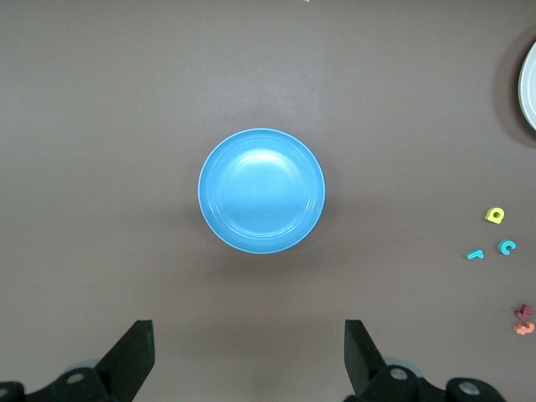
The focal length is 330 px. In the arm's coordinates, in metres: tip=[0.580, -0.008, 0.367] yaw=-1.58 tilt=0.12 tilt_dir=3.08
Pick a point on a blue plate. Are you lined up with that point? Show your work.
Blue plate: pixel (261, 190)
Going straight down, the gripper lands at: (265, 196)
Gap right in the picture ≈ -0.006 m
Gap up in the picture ≈ 0.010 m
Picture right, in the arm's axes = (cos(yaw), sin(yaw)) = (cos(-1.58), sin(-1.58)) = (-0.009, -1.000)
Picture up, in the arm's axes = (-sin(yaw), cos(yaw)) = (1.000, -0.009)
Move = gap right · picture right + gap up · picture up = -0.006 · (-0.009, -1.000) + 0.010 · (1.000, -0.009) = (0.010, 0.006) m
Target = tip + move = (0.580, -0.008) + (0.010, 0.006) = (0.590, -0.002) m
Distance to move = √(0.010² + 0.006²) = 0.012 m
Lined up (within 0.02 m)? 0.012 < 0.02, so yes
